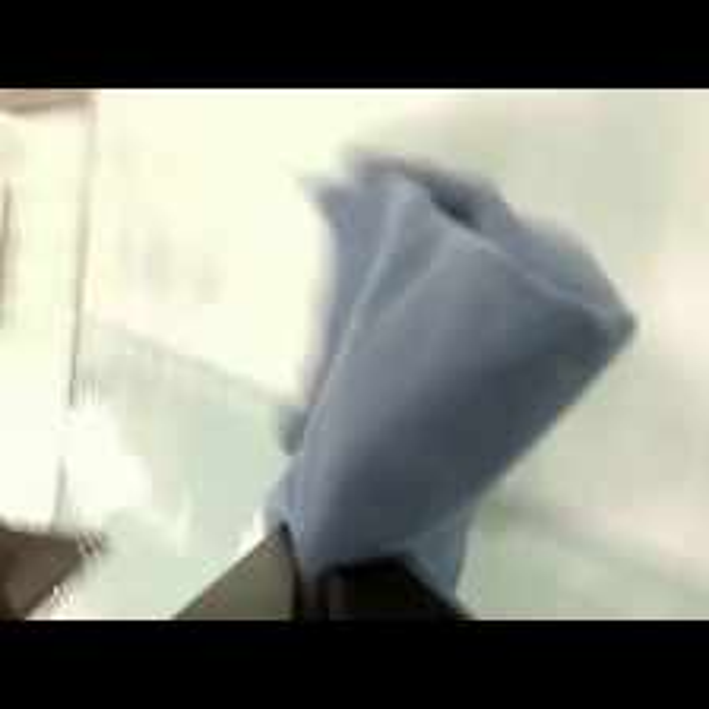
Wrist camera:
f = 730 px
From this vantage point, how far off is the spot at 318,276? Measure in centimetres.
44.2
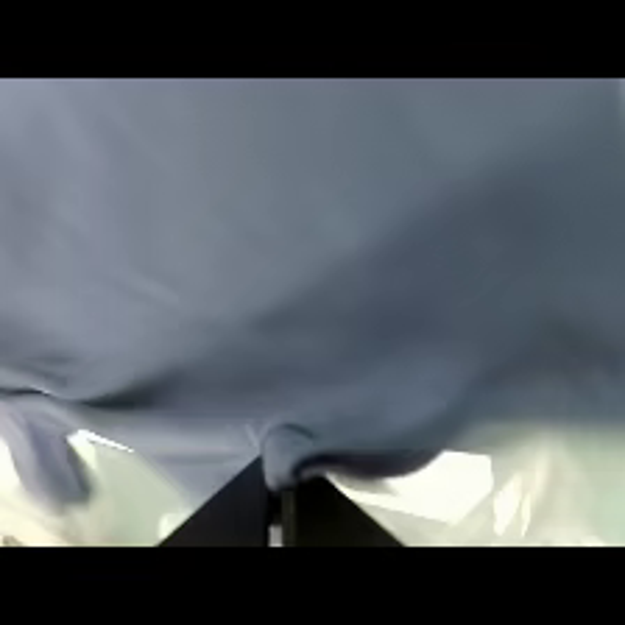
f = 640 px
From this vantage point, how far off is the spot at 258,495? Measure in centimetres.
15.8
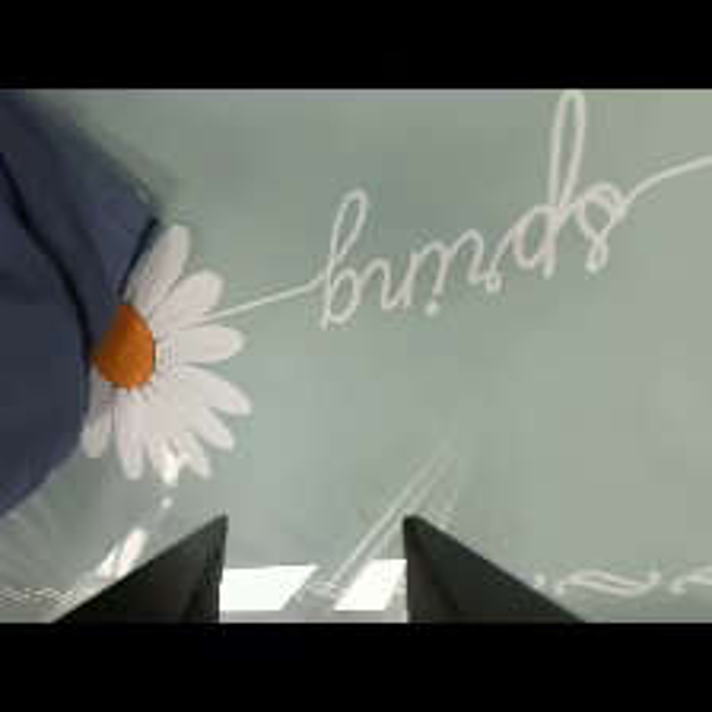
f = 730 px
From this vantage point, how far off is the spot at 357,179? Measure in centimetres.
22.4
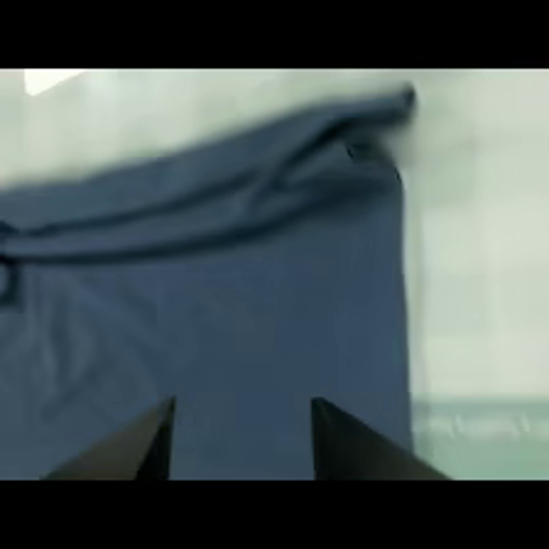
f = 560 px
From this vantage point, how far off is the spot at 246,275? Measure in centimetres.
40.9
